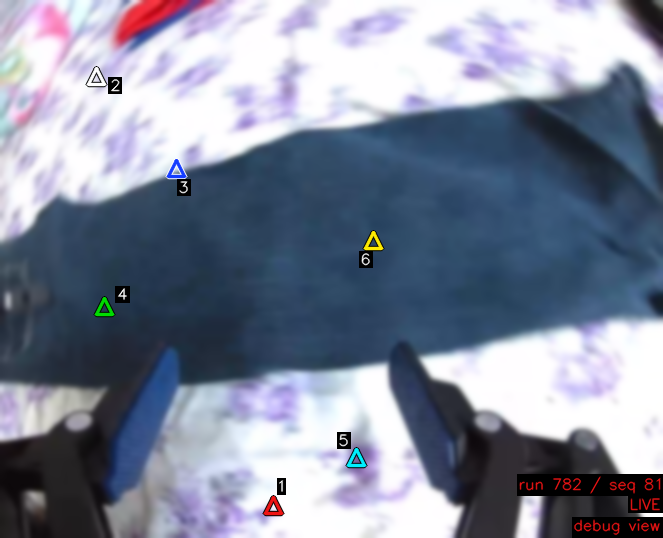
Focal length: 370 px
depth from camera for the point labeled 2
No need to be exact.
Approximately 38 centimeters.
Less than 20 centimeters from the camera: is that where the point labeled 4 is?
No.
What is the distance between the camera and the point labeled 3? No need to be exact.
Approximately 26 centimeters.
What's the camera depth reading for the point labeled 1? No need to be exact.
Approximately 18 centimeters.
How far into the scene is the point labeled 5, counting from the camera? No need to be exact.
Approximately 17 centimeters.
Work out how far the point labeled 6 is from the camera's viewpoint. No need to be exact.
Approximately 19 centimeters.
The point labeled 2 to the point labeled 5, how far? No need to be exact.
Approximately 53 centimeters.
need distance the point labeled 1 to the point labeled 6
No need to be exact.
Approximately 16 centimeters.
